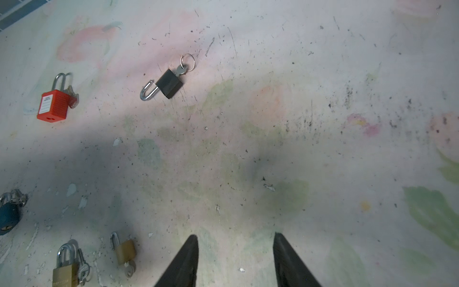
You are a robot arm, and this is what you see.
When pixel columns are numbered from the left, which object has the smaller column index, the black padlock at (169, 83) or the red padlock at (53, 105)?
the red padlock
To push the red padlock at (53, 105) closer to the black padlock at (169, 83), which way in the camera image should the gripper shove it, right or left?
right
